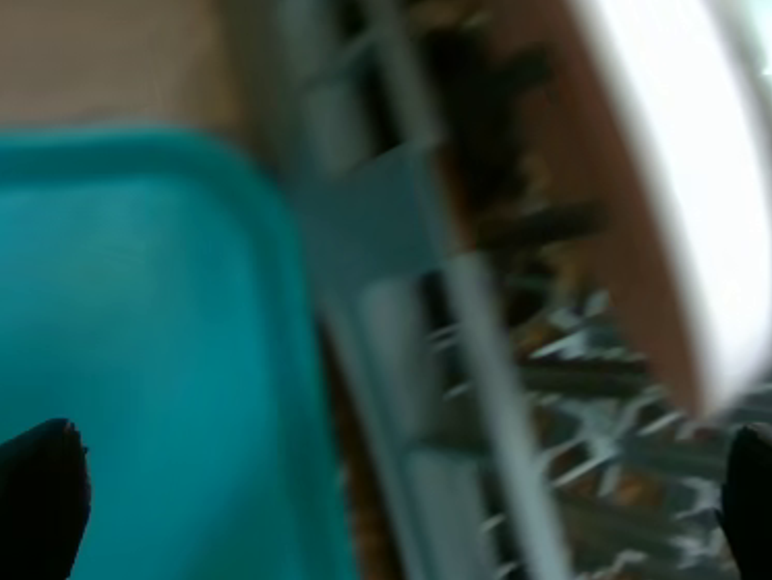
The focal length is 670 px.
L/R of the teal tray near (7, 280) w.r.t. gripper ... left
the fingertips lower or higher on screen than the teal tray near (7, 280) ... lower
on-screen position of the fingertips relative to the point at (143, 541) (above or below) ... above
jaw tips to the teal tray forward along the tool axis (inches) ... 4
